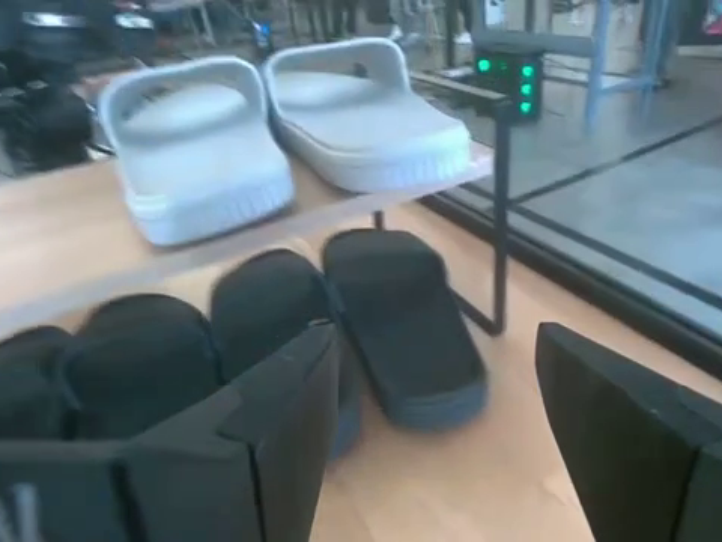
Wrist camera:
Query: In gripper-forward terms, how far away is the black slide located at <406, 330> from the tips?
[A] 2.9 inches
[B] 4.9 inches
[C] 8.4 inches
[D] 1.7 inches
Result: [C] 8.4 inches
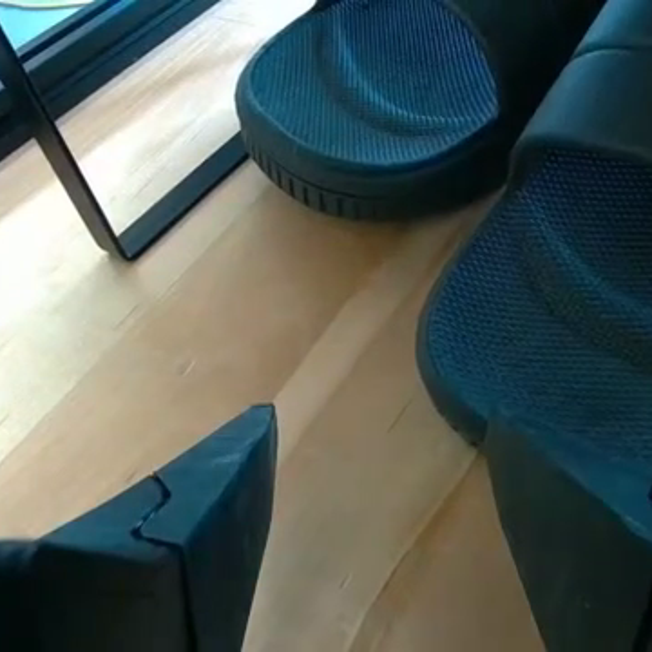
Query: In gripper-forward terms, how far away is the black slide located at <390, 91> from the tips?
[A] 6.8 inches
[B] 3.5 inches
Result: [B] 3.5 inches
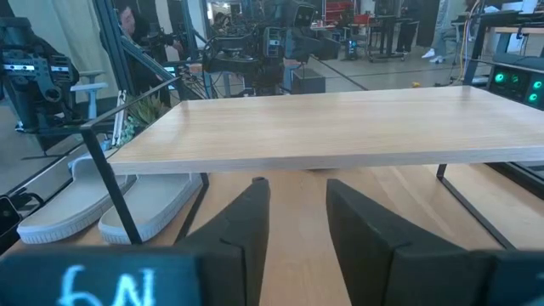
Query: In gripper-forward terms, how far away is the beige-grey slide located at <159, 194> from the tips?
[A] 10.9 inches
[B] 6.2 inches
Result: [A] 10.9 inches
